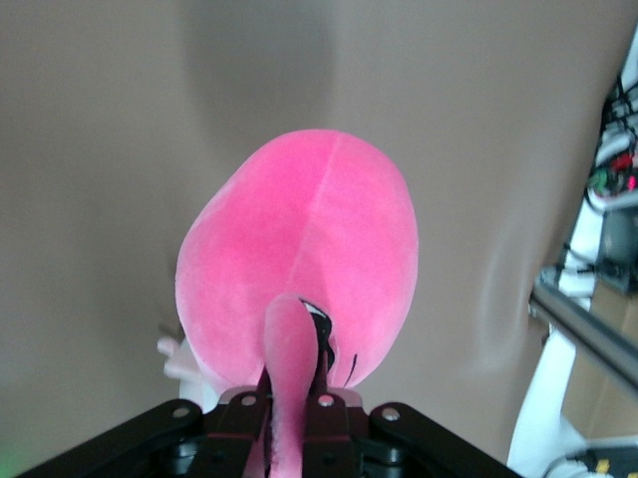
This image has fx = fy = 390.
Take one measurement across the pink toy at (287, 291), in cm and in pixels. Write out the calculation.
Real size ≈ 13.6 cm
Edge pixels: (216, 391), (385, 155)
Apparent size = √((385 − 216)² + (391 − 155)²) = 290 px
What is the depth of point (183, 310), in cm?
17.0
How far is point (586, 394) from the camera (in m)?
0.687
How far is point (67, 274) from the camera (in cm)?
51.7
